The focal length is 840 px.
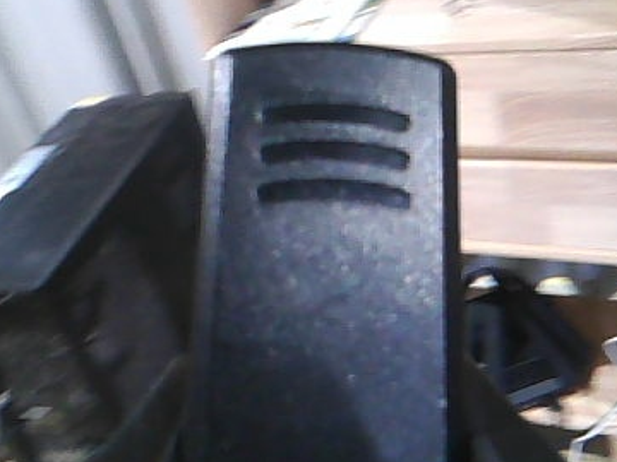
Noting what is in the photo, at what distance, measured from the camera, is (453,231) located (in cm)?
10.8

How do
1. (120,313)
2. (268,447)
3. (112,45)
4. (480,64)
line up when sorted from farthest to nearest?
(112,45), (120,313), (480,64), (268,447)

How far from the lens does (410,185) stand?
0.110 m

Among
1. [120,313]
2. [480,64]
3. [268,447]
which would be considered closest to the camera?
[268,447]

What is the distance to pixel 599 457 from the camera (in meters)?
1.434

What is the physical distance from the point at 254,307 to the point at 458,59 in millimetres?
991

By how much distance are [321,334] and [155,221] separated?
52.14 inches

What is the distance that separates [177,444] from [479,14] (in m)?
1.037

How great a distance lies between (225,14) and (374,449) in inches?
45.71

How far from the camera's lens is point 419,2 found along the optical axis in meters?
1.120

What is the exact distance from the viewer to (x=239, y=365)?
9.9cm

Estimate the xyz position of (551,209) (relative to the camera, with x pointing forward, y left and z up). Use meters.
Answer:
(1.137, -0.326, 0.028)

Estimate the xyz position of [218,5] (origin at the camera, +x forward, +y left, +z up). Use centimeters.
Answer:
(118.7, 12.6, 31.6)

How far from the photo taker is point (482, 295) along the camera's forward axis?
54.43 inches

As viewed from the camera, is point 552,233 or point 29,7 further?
point 29,7

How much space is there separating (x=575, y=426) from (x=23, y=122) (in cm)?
133.4

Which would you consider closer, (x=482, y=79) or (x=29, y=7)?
(x=482, y=79)

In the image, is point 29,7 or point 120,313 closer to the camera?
point 120,313

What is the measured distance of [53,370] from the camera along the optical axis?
1.260 m

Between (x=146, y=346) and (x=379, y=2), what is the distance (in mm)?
644

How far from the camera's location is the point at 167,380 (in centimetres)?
11.0

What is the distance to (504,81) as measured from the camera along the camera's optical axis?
1044mm

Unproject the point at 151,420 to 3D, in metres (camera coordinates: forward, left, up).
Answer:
(0.104, 0.019, -0.023)
